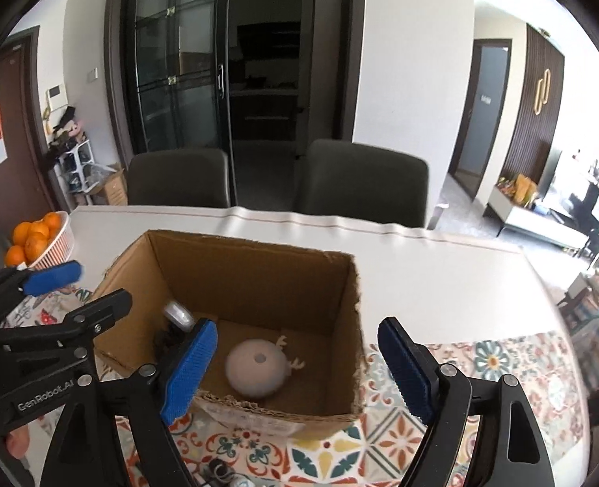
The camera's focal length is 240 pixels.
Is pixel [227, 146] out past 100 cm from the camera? yes
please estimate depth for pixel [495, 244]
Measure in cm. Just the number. 49.9
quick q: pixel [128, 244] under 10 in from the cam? no
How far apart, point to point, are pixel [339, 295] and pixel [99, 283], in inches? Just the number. 17.7
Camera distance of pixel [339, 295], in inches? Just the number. 9.8
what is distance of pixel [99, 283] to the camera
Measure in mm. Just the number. 354
